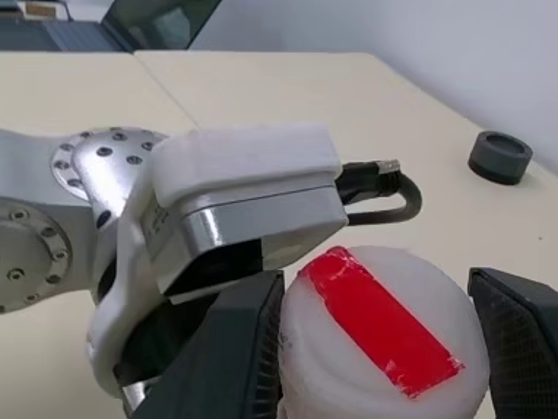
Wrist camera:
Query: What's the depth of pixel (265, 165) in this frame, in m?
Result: Its depth is about 0.133m.
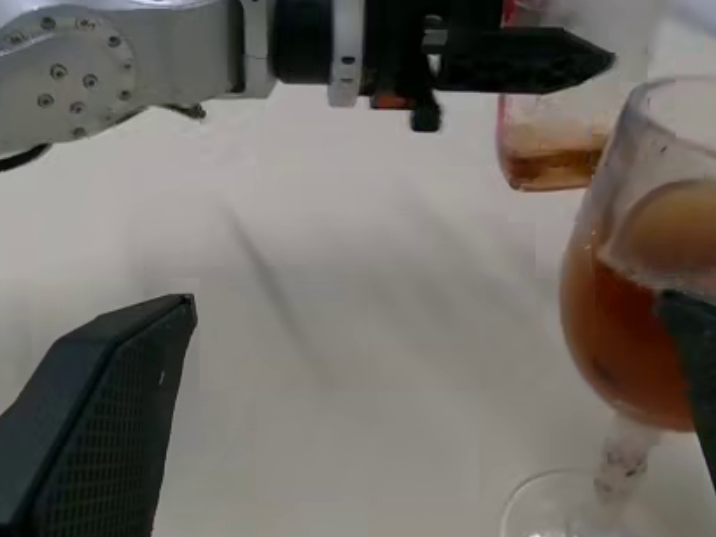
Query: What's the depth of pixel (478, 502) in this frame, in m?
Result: Its depth is about 0.278m.
